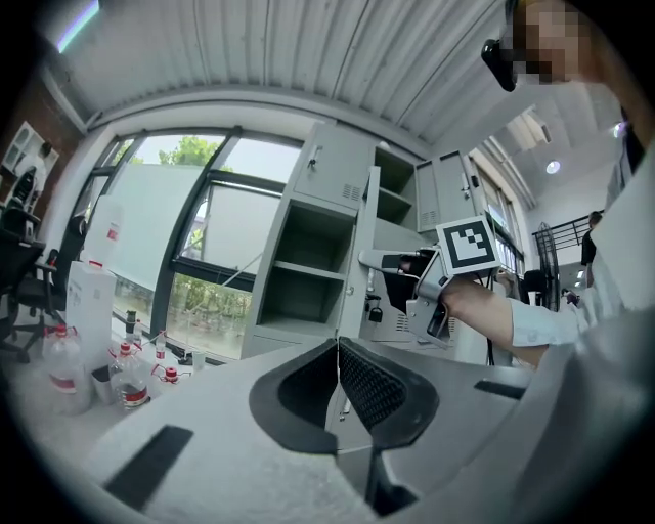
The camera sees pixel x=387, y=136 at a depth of 50.6 inches.
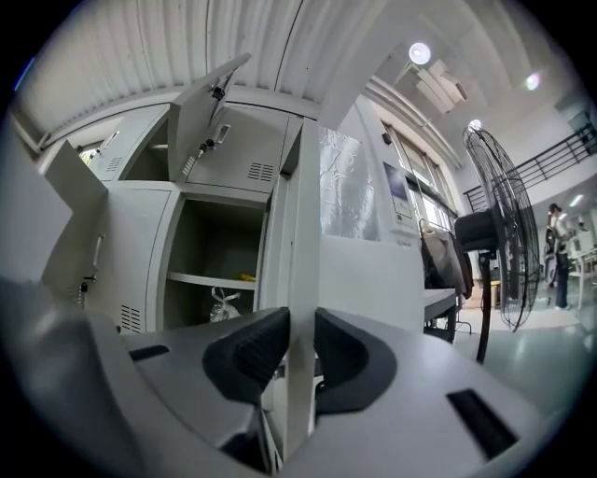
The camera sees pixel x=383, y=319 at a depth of 13.0 inches.
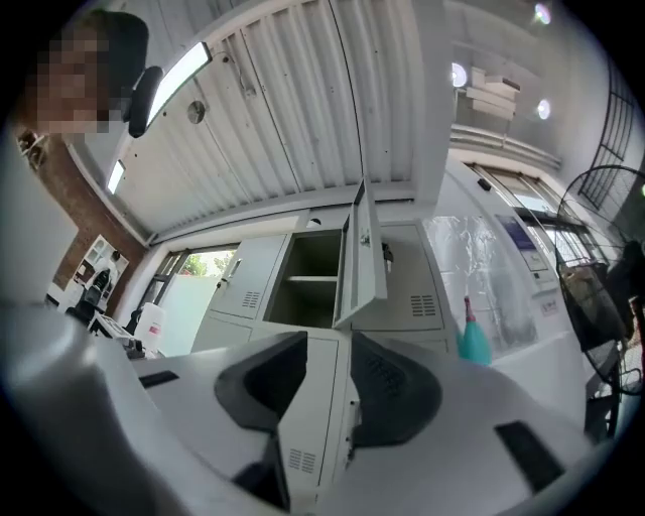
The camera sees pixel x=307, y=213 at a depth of 62.3 inches.
